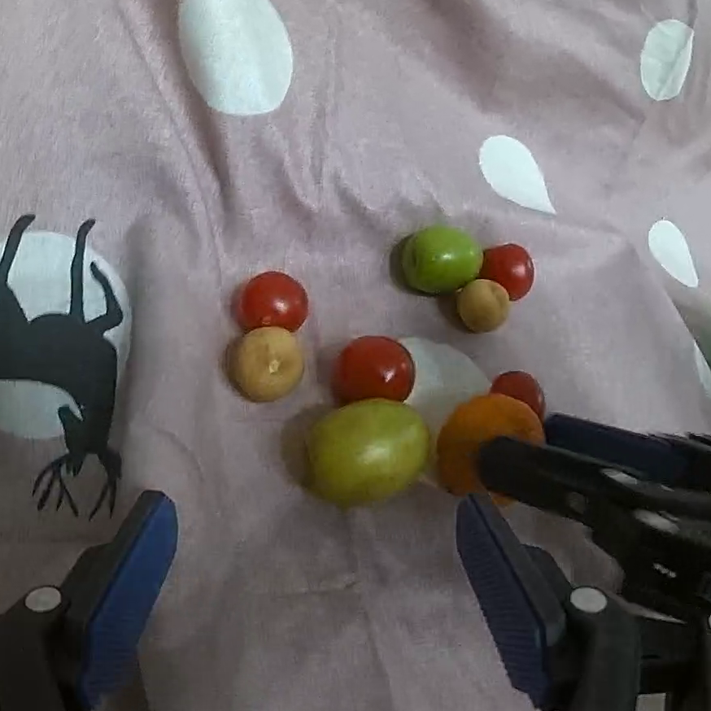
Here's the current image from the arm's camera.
> How wide must the gripper open to fit around the green fruit at pixel (370,448)? Give it in cm.
4.2 cm.
